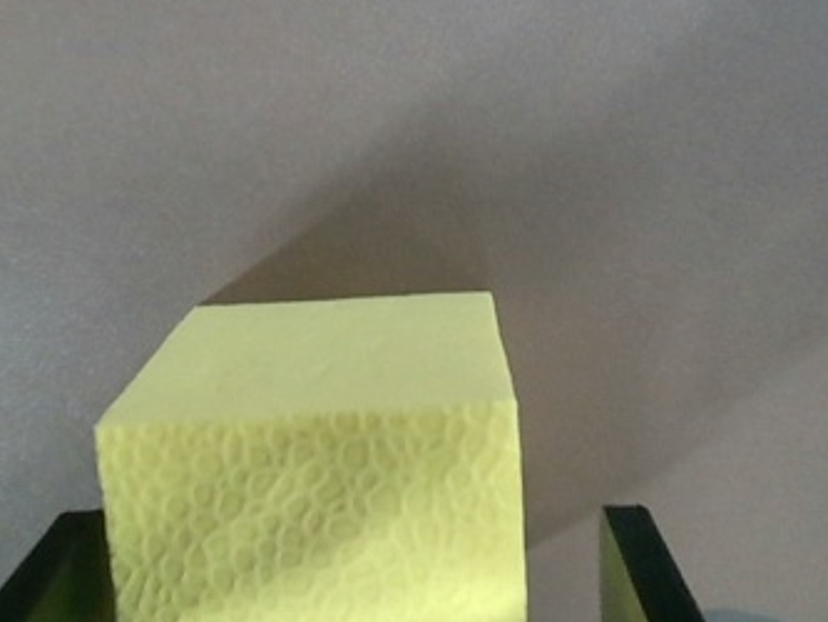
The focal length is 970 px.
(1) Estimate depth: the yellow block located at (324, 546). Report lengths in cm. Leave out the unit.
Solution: 13.6
